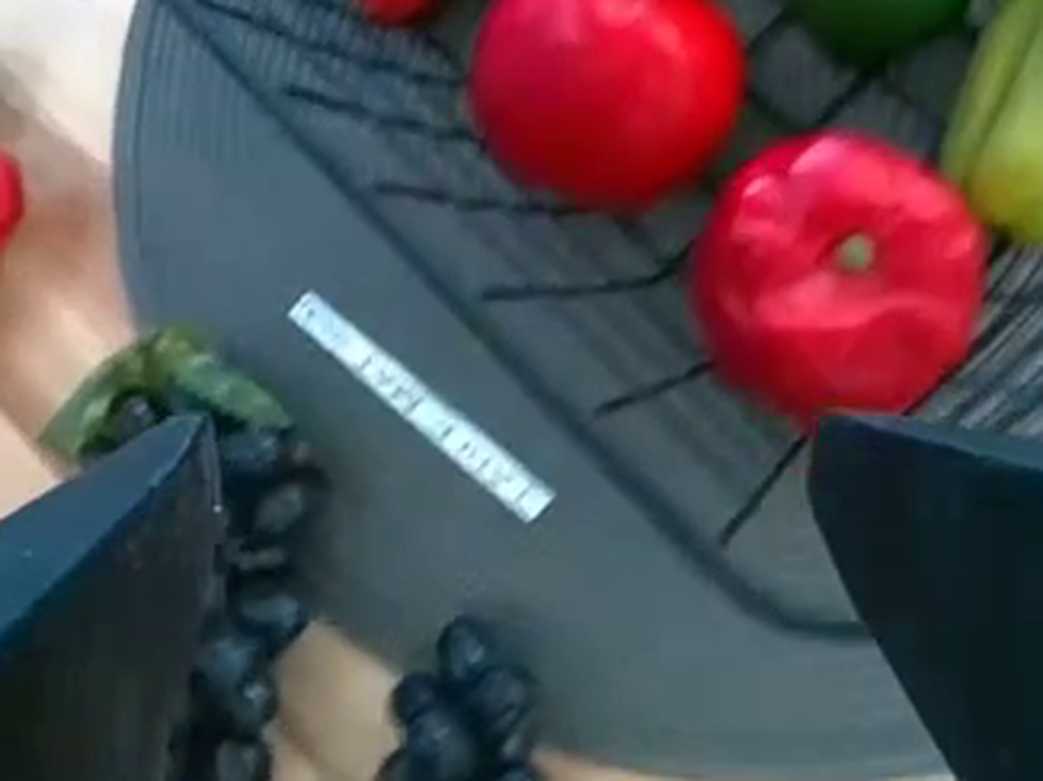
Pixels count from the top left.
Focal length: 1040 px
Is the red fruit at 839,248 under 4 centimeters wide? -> no
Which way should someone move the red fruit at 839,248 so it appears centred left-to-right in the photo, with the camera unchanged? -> left
